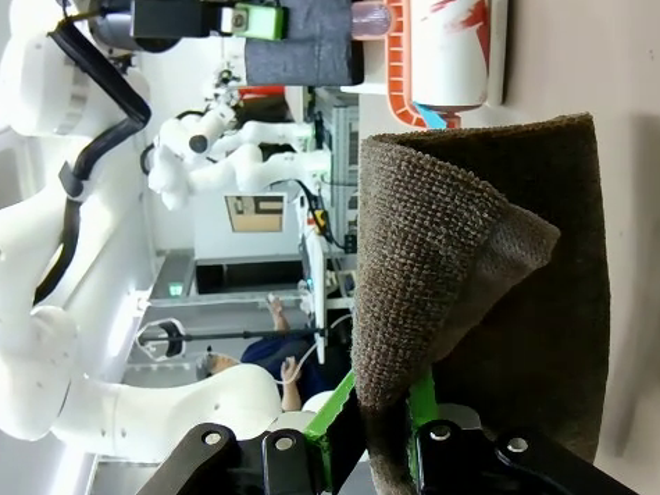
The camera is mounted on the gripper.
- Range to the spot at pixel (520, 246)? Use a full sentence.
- From the look of it, the spot at pixel (520, 246) is 11.3cm from the camera.
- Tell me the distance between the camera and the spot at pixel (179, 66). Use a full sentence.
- The distance between the lens and the spot at pixel (179, 66) is 499.2cm.
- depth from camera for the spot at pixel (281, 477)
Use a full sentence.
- Relative to the camera, the spot at pixel (281, 477) sits at a depth of 9.6cm.
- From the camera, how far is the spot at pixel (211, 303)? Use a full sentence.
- The camera is separated from the spot at pixel (211, 303) by 495.9cm.
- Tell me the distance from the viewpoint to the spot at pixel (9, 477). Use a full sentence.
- The depth of the spot at pixel (9, 477) is 214.4cm.
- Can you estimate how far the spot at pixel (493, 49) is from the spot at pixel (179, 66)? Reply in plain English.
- Straight-line distance, the spot at pixel (179, 66) to the spot at pixel (493, 49): 532.9cm.
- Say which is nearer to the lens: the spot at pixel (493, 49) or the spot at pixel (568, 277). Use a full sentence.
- Of the spot at pixel (493, 49) and the spot at pixel (568, 277), the lower depth value goes to the spot at pixel (568, 277).
